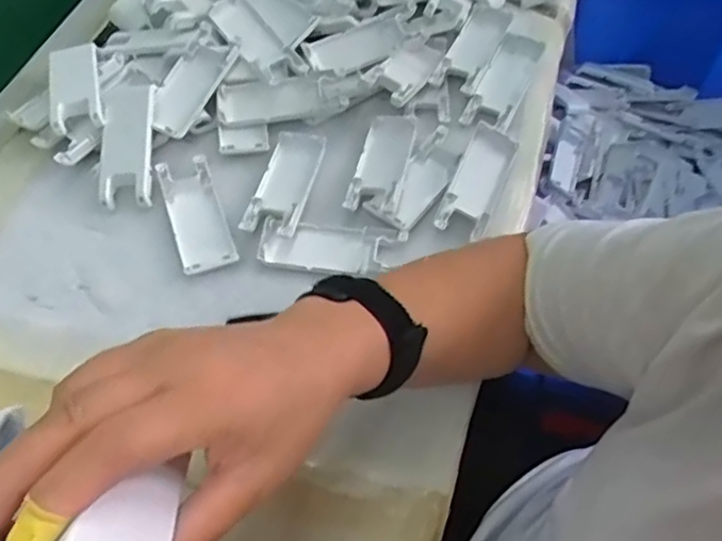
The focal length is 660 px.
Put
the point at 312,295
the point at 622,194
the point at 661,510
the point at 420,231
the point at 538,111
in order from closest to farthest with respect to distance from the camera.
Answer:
the point at 661,510 < the point at 312,295 < the point at 420,231 < the point at 538,111 < the point at 622,194

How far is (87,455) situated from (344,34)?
1.495ft

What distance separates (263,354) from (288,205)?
0.755 feet

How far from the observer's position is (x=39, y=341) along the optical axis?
17.31 inches

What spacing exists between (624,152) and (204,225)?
21.56 inches

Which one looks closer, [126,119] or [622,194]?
[126,119]

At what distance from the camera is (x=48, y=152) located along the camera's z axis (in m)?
0.507

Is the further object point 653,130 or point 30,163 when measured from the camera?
point 653,130

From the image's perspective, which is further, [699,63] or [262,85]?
[699,63]

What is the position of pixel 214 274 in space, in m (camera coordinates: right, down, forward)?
(-0.104, 0.003, 0.469)

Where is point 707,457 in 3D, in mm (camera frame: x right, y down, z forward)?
(135, 73, 256)

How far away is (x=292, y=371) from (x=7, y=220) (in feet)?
1.047

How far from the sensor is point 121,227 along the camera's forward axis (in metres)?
0.491

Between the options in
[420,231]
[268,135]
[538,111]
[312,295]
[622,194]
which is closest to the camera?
[312,295]

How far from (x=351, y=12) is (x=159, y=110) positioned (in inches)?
7.39

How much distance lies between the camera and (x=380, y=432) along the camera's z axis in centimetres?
40.3

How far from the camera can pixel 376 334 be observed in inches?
12.31

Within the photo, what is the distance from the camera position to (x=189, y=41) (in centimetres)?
53.8

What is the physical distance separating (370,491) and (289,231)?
0.188 meters

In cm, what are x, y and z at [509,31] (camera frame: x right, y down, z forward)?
(12.8, -20.7, 56.8)

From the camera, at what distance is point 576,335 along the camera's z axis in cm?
33.8

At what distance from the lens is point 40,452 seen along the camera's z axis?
222mm

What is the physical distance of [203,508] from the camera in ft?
0.825
